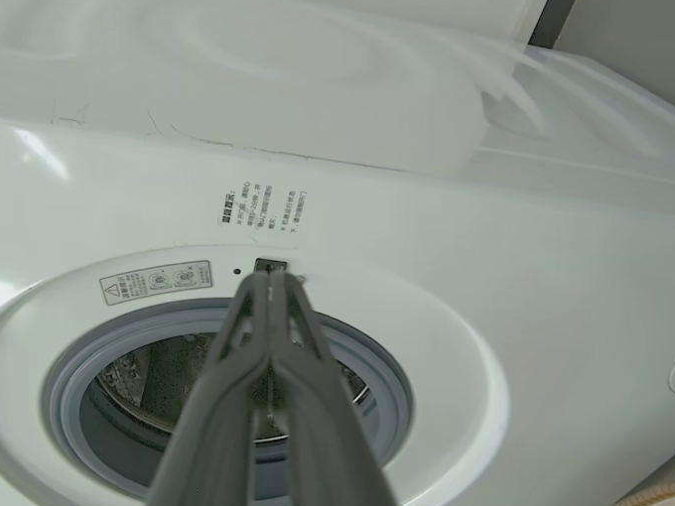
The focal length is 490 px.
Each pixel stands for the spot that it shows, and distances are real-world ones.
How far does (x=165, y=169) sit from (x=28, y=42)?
172 millimetres

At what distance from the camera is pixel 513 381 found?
0.426m

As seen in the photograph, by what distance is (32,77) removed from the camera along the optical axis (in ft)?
0.912

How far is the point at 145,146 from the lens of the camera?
0.259 meters

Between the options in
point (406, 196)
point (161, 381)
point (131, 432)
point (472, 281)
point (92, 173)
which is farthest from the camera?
point (161, 381)

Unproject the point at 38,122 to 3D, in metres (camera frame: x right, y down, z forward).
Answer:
(-0.160, -0.071, 0.243)

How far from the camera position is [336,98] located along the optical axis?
14.66 inches

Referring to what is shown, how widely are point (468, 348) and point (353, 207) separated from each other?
7.49 inches

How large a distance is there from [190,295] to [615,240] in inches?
11.55

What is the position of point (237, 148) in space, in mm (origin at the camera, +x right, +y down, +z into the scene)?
(-56, -59, 270)

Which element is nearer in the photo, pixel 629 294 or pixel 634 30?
pixel 629 294

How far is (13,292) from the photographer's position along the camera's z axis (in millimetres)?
305

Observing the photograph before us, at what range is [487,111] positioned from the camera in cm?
43.7

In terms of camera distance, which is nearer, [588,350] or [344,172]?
[344,172]

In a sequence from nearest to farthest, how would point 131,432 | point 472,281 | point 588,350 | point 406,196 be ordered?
point 406,196 < point 472,281 < point 588,350 < point 131,432

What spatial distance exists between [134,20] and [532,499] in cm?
65.2

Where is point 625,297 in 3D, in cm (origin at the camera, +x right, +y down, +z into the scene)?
(20.7, 3.2, 38.3)

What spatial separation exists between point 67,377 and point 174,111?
9.93 inches

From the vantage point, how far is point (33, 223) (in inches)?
10.88

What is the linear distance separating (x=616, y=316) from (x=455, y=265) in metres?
0.146

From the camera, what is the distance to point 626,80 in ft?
2.383

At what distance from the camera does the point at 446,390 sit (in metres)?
0.461

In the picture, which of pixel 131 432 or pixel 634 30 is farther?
pixel 634 30
